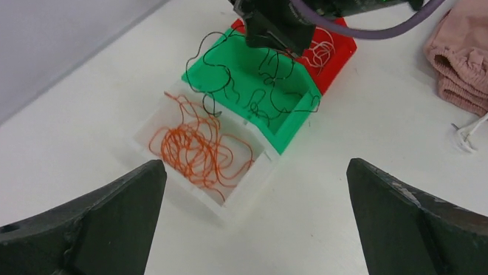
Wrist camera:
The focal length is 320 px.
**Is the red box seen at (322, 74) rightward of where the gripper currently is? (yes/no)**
yes

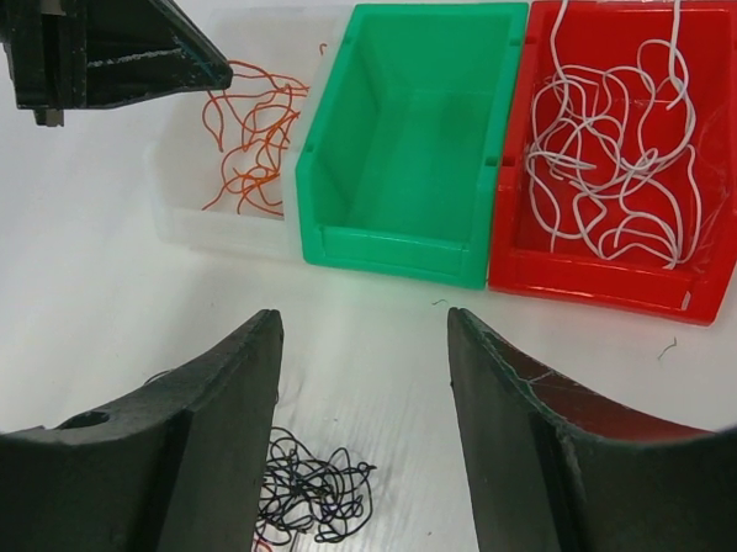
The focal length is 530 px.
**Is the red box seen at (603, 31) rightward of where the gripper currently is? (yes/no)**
yes

